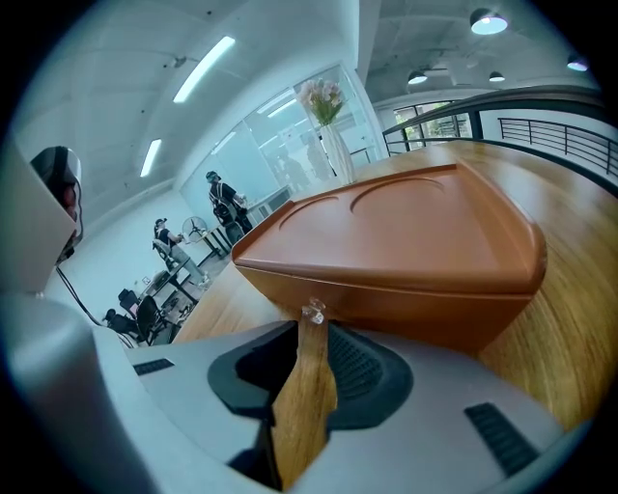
- viewer distance to the box at (407,241) (millimetres): 67
- distance pixel (362,216) to pixel (355,135) (millimetres): 3724
- nearer to lens (pixel (190,184) / pixel (362,216)): pixel (362,216)
- the box at (407,241) to pixel (190,184) straight line (millimetres): 4955
- depth at pixel (355,135) (millimetres): 2694
- sensor-to-pixel (308,350) distance (millimetres): 117
- sensor-to-pixel (222,216) distance (millimetres): 1799
- depth of pixel (393,328) (millimetres): 98
